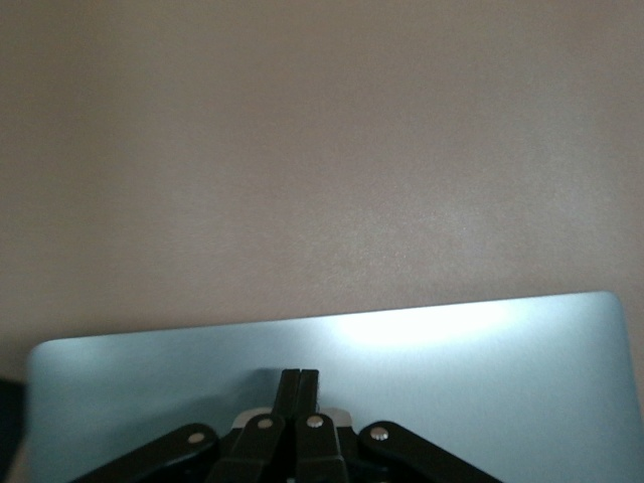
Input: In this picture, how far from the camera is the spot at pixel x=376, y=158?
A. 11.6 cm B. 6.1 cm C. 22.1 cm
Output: C. 22.1 cm
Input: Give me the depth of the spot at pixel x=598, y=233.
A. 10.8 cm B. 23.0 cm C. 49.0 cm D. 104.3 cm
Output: B. 23.0 cm
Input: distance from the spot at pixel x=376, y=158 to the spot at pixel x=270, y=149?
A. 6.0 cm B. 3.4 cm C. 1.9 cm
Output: A. 6.0 cm
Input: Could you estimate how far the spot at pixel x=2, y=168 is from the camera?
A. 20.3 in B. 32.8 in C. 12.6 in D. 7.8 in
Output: D. 7.8 in
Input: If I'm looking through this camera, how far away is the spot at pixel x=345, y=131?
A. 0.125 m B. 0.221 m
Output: B. 0.221 m
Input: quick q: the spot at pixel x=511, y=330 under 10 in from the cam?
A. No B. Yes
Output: B. Yes
